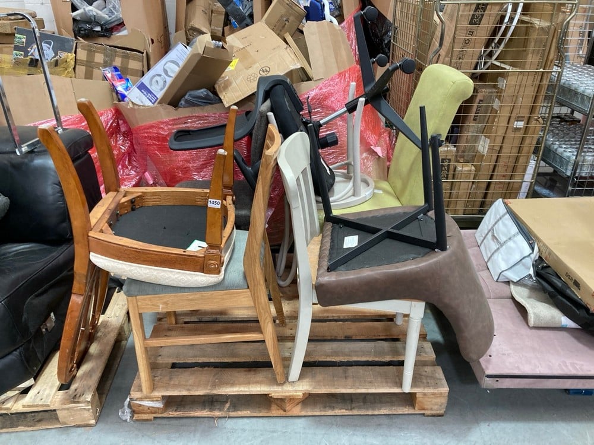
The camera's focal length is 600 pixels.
What width must the gripper clear to close on the metal rod at [438, 196] (metres)?
0.03 m.
Work out which of the metal rod at [438, 196] and the flattened cardboard box at [253, 62] is closer to the camera.
(1) the metal rod (2) the flattened cardboard box
1
Along the viewing direction, how far away is the cardboard box at [182, 73]?
(1) 0.73 m (2) 2.67 m (3) 1.40 m (4) 0.38 m
2
